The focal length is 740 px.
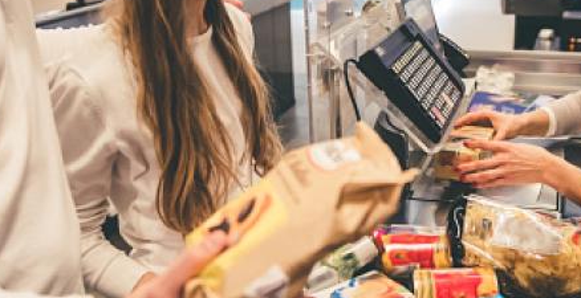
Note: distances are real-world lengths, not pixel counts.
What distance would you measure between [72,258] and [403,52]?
975mm

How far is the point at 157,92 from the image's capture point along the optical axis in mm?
1280

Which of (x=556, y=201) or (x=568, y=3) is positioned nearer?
(x=556, y=201)

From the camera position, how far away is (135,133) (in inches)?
51.1

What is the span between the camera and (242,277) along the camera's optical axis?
2.12 ft

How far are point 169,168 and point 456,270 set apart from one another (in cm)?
53

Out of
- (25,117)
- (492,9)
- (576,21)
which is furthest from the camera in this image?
(492,9)

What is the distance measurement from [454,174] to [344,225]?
1.10 m

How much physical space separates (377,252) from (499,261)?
219 millimetres

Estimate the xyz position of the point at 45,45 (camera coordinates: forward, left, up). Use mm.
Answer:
(1616, 518, 221)

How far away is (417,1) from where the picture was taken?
2022 millimetres

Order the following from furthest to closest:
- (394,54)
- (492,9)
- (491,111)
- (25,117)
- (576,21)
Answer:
(492,9)
(576,21)
(491,111)
(394,54)
(25,117)

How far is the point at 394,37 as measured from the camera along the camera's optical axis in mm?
1692

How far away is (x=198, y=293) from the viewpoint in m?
0.67

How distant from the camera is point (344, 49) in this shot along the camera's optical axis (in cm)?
159

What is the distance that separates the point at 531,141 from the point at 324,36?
91 centimetres

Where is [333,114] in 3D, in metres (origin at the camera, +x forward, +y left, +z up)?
(1.61, -0.09, 0.08)

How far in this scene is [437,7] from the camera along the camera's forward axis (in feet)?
33.3

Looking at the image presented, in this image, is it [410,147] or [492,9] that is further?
[492,9]

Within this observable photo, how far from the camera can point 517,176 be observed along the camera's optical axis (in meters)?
1.60

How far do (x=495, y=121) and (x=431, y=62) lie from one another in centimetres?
31

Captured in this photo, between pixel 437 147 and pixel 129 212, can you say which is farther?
pixel 437 147

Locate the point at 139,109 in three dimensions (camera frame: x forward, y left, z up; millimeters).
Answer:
(1273, 253, 68)
